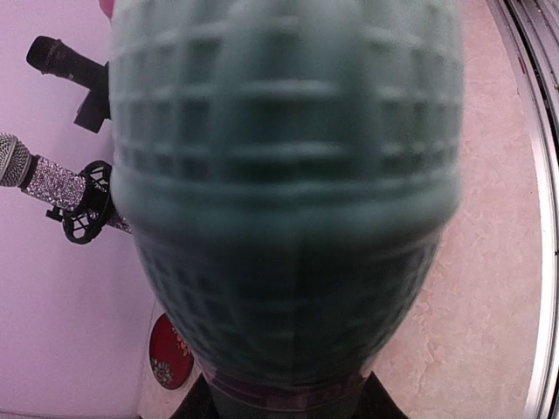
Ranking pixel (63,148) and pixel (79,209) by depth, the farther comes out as pixel (63,148).
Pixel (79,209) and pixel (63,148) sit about 333 mm from each other.
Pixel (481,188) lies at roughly 311 mm from the camera.
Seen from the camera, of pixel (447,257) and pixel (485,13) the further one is pixel (485,13).
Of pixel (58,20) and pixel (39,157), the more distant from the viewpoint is pixel (58,20).
